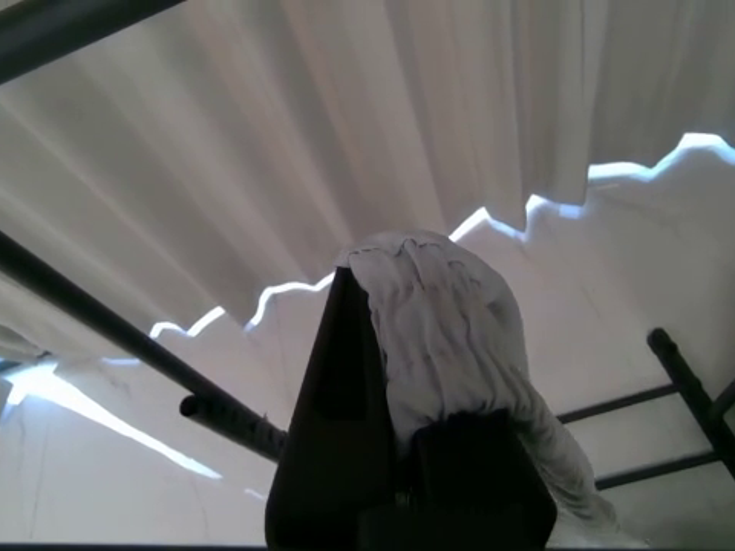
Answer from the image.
### how far away is the point at (657, 444) from the camera in this shot
[m] Return JSON.
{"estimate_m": 1.05}

### how far away is the point at (487, 49) from the camera in this shot
[m] Return JSON.
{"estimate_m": 0.97}

### how far away is the point at (107, 492) from the camera in this shot
[m] Return JSON.
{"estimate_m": 1.31}

### how far away is the point at (112, 455) from the camera in this shot
[m] Return JSON.
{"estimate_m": 1.37}

### how far away is the point at (242, 473) from the camera in this shot
[m] Return JSON.
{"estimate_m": 1.25}

### how far away is the point at (643, 248) from the camera in this shot
[m] Return JSON.
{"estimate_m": 1.28}

### How much distance separates the camera from the point at (198, 482) in m? Return JSON.
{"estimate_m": 1.27}

### how far away is the point at (107, 492) from the point at (198, 482)
[m] Return JSON.
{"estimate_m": 0.28}

